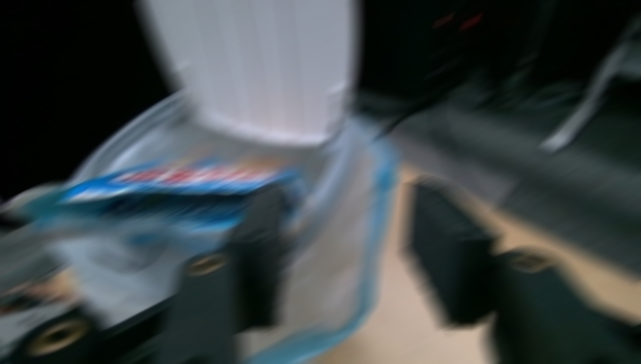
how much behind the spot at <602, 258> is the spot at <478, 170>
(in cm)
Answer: 34cm
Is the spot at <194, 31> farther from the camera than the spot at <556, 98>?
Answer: no
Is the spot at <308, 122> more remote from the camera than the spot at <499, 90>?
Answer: no
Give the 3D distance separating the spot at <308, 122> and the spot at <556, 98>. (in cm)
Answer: 201cm
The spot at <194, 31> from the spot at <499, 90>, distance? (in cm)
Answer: 162cm
